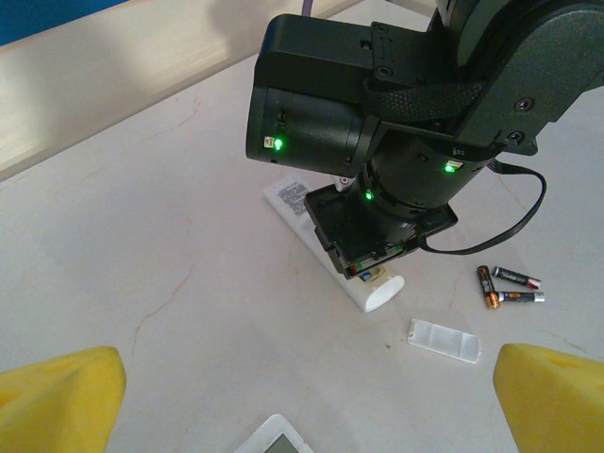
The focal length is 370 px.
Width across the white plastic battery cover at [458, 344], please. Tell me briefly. The white plastic battery cover at [458, 344]: about 1.0 inches.
